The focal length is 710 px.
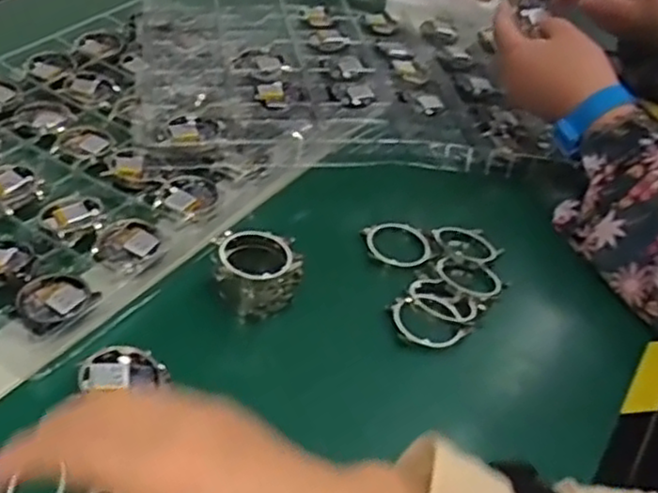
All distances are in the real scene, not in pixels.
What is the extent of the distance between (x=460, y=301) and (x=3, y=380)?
298 mm

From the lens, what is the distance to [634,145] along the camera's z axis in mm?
538

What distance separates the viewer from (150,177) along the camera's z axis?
539mm

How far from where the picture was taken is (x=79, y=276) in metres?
0.441

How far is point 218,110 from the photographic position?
594 millimetres

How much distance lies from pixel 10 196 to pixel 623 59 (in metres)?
0.619

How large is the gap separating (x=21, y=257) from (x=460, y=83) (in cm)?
46.3

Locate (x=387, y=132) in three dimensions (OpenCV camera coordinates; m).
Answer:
(0.050, -0.098, 0.618)

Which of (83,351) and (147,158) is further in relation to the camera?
(147,158)

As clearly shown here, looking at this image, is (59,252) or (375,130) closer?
(59,252)

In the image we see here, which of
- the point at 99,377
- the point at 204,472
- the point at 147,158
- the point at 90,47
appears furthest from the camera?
the point at 90,47

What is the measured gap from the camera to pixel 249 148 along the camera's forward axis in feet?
1.856

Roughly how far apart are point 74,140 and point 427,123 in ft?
0.988

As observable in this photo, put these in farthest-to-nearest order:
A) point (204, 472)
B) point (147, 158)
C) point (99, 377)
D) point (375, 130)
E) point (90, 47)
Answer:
point (90, 47), point (375, 130), point (147, 158), point (99, 377), point (204, 472)

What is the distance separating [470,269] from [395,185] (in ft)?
0.336

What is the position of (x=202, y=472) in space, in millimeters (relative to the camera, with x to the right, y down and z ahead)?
(-46, 82, 254)

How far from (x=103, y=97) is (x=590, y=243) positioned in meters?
0.426

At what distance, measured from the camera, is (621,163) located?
1.762 ft

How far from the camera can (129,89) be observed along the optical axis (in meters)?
0.632

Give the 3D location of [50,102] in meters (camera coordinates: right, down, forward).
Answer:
(-0.246, -0.127, 0.602)

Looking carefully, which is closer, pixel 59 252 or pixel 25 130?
pixel 59 252

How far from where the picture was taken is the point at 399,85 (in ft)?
2.223

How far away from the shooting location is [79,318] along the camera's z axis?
1.390ft
